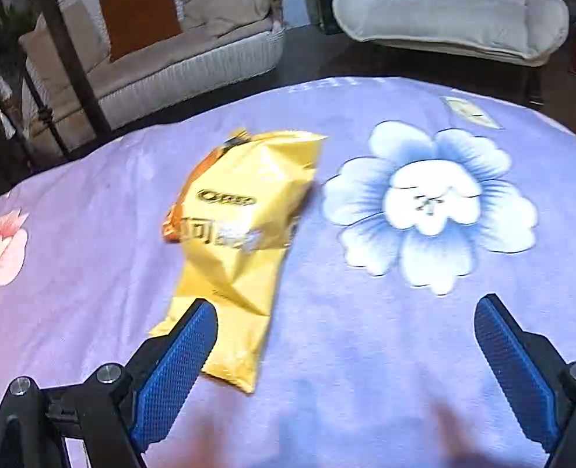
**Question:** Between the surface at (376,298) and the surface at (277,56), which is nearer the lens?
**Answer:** surface at (376,298)

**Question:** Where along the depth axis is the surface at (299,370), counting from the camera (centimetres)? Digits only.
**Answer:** 17.3

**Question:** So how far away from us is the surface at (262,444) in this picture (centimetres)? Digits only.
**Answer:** 15.1

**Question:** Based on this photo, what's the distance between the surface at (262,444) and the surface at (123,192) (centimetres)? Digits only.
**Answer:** 23.1

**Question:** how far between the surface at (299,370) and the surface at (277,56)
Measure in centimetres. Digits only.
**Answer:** 114.0

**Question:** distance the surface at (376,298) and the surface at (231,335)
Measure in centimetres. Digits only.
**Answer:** 7.9

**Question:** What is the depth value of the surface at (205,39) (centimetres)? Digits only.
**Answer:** 110.2

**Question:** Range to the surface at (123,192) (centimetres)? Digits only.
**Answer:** 28.8

